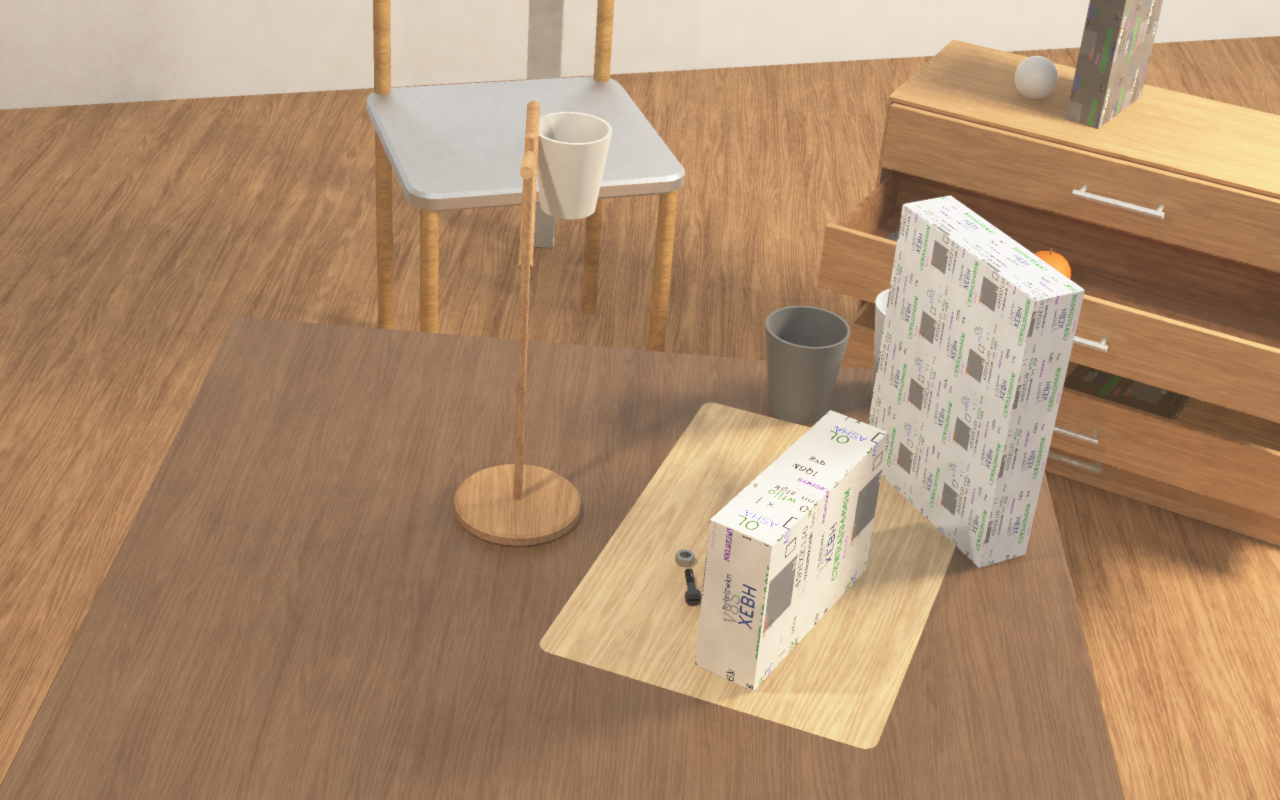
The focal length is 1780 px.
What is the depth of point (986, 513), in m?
1.66
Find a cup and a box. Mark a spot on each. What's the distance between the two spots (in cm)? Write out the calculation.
Cup: pixel (571, 163), depth ≈ 167.7 cm
Box: pixel (971, 375), depth ≈ 163.3 cm
Difference across the image ≈ 42.0 cm
Depth difference = 167.7 − 163.3 = 4.4 cm
Straight-line distance = √(difference across the image² + depth difference²) = √(42.0² + 4.4²) = 42.2 cm
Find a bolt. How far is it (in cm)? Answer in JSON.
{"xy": [692, 591], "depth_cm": 160.1}
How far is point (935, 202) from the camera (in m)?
1.68
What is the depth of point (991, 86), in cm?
284.8
